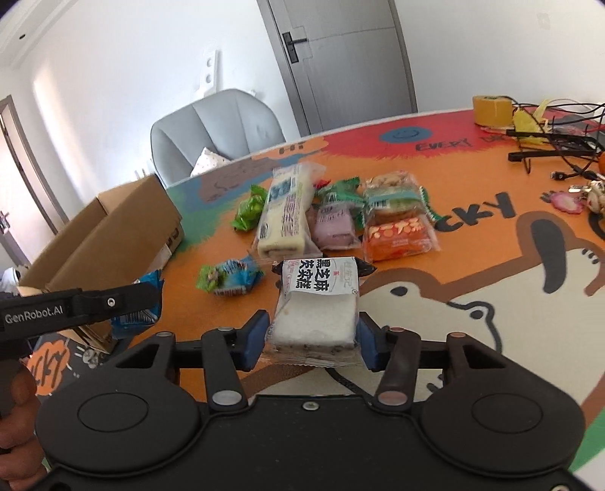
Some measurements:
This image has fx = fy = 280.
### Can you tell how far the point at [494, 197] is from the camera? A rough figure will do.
approx. 25 centimetres

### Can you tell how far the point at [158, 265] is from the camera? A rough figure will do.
approx. 30 centimetres

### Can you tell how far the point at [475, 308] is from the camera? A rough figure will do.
approx. 17 centimetres

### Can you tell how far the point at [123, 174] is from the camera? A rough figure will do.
approx. 199 centimetres

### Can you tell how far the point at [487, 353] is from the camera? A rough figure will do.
approx. 7 centimetres

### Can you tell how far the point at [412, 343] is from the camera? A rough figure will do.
approx. 8 centimetres

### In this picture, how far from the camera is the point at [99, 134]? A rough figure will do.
approx. 174 centimetres

